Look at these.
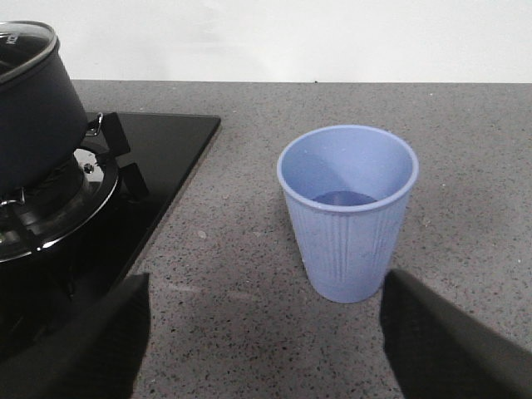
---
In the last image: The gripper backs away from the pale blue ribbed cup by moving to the left.
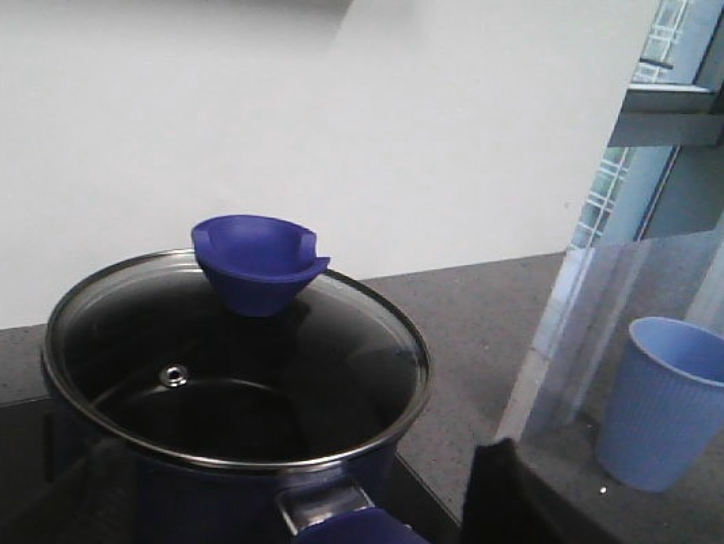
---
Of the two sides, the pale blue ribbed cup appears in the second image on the right.
